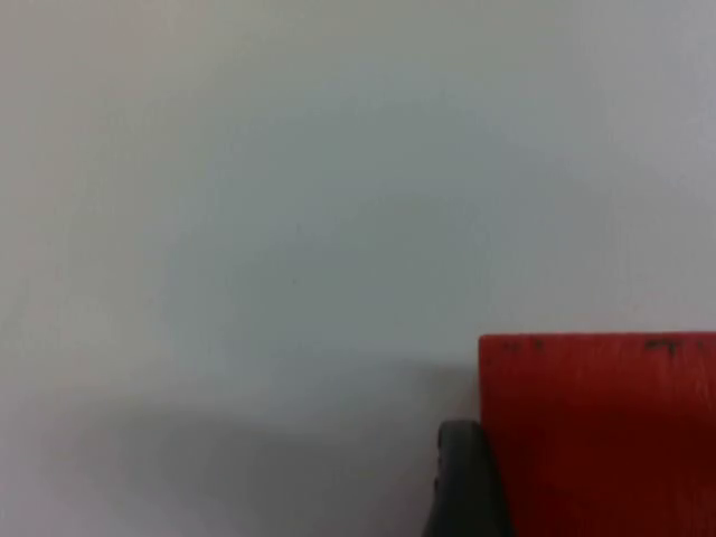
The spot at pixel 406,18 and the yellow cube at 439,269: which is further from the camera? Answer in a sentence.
No yellow cube in view, so I can't say.

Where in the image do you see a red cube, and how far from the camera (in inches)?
599,437, 4.0 inches

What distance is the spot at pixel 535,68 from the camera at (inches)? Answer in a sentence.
In this image, the depth of the spot at pixel 535,68 is roughly 6.8 inches.

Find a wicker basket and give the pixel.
I don't see the wicker basket anywhere in the frame.

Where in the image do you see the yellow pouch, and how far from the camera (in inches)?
I can't tell, because I don't see any yellow pouch.

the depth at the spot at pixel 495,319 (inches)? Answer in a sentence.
The distance between the lens and the spot at pixel 495,319 is 6.3 inches.

